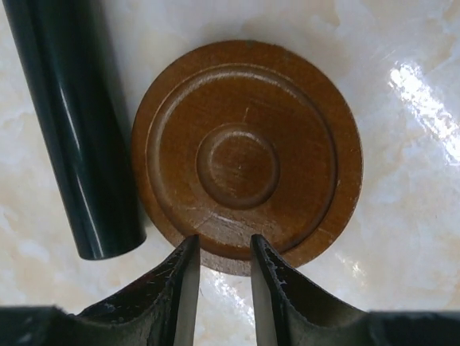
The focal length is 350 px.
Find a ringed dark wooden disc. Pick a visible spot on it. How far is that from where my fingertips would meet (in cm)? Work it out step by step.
Where the fingertips would meet: at (225, 241), depth: about 14.9 cm
Ringed dark wooden disc: at (247, 145), depth: about 15.8 cm
Ahead = object depth - fingertip depth = 15.8 - 14.9 = 0.9 cm
Right of the fingertips: about 1.0 cm
Down from the fingertips: about -4.3 cm
Distance = sqrt(ahead^2 + right^2 + down^2) = sqrt(0.9^2 + 1.0^2 + (-4.3)^2) = 4.5 cm
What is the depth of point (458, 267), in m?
0.152
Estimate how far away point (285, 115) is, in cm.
14.8
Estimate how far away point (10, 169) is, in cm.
21.3
